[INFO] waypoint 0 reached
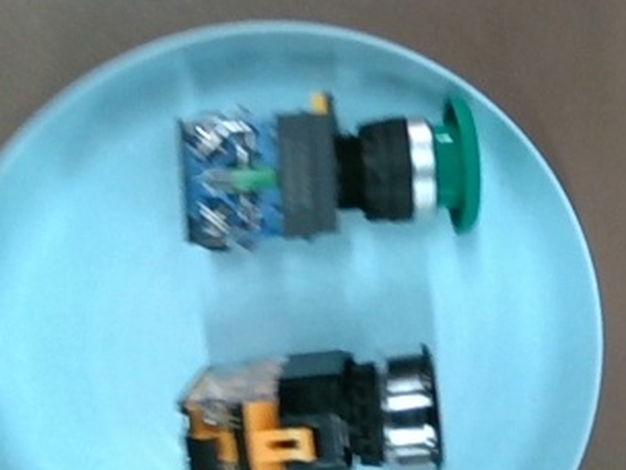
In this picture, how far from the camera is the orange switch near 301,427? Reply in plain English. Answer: I'd say 20.7 centimeters.
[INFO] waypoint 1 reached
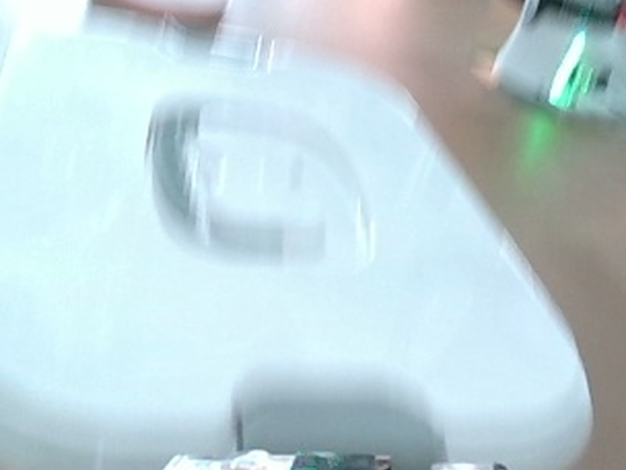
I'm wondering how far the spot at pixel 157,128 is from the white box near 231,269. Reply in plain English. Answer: About 11.3 centimeters, straight-line.
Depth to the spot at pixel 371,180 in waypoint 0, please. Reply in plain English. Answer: 20.8 centimeters.
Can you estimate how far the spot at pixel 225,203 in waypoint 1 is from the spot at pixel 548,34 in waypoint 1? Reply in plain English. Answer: Close to 78.8 centimeters.
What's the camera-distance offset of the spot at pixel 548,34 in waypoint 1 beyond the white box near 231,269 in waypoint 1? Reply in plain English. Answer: The spot at pixel 548,34 in waypoint 1 is 70.4 centimeters farther back.
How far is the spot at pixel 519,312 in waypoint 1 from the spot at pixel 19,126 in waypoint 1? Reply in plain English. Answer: ~23.0 centimeters
